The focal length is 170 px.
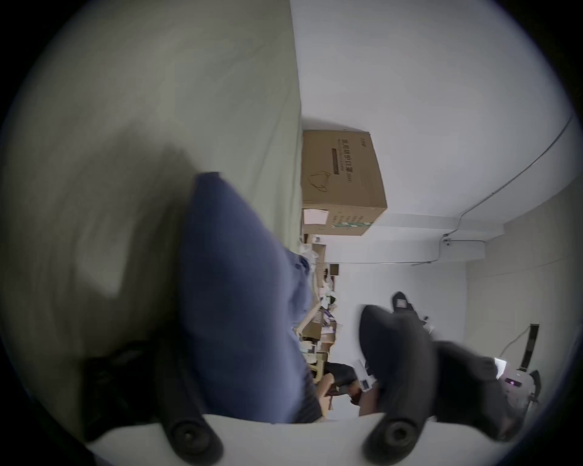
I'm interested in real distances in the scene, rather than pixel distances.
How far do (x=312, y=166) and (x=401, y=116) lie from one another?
2.389 feet

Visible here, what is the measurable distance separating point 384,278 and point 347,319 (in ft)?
3.754

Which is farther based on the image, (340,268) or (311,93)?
(340,268)

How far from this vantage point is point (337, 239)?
3.169m

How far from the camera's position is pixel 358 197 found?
35.10 inches

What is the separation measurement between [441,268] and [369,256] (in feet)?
6.979

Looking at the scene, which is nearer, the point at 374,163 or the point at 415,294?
the point at 374,163

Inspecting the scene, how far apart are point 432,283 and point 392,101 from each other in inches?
156.61

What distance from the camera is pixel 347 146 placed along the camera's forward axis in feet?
3.302

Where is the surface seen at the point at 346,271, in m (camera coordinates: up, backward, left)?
(-0.739, -3.266, -1.075)

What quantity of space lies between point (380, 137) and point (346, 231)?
76.6cm

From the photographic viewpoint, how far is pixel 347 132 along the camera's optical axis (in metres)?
1.050

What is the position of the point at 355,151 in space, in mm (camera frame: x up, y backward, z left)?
(533, -991, -415)

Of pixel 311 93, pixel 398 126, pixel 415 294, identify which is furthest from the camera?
pixel 415 294

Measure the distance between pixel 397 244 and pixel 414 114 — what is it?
2.890m

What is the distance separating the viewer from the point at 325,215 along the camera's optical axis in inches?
39.28

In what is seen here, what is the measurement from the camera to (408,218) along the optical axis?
231.1cm

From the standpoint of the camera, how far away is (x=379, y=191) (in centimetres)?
89.3

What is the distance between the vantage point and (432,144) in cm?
94.6

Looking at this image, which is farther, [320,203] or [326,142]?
[326,142]

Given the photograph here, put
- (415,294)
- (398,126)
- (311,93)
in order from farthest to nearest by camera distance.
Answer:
(415,294)
(398,126)
(311,93)

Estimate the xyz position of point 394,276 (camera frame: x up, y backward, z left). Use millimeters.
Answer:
(-897, -3148, -2150)

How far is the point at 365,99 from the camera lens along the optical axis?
2.503 ft
